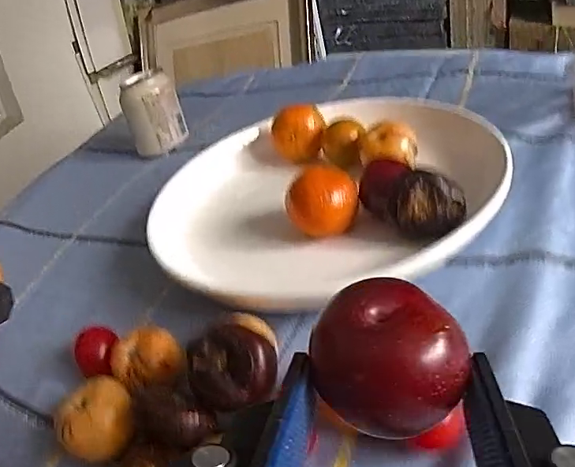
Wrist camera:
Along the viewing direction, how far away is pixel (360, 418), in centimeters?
roughly 10.6 cm
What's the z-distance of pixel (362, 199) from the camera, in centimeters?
roughly 30.8 cm
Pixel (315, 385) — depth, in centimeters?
roughly 11.3 cm
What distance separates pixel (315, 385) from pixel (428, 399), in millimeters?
roughly 28 mm
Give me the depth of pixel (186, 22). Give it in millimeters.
roughly 1462 mm
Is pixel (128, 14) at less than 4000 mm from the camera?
yep
